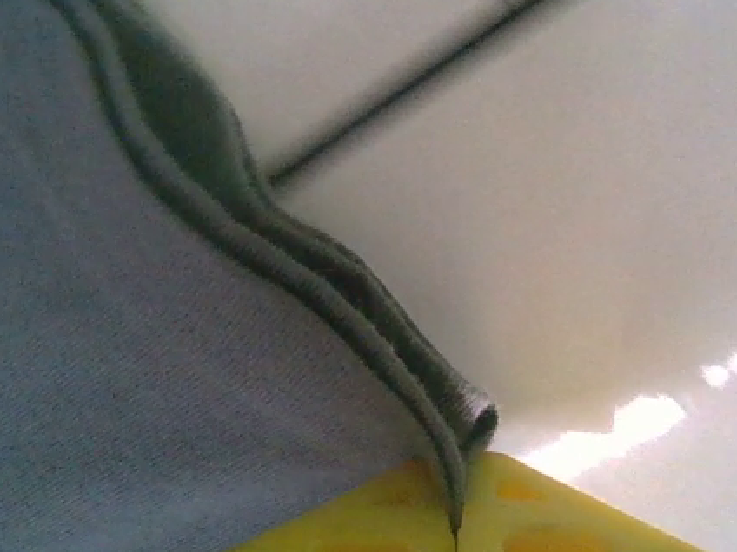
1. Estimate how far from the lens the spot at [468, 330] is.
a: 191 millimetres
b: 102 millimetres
b: 102 millimetres
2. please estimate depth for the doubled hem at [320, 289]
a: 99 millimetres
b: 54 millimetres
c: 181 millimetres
a: 99 millimetres
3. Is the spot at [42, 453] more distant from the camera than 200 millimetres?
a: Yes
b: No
b: No
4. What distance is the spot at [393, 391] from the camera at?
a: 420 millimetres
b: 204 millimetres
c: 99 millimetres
c: 99 millimetres
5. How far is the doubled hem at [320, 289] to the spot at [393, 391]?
18 millimetres
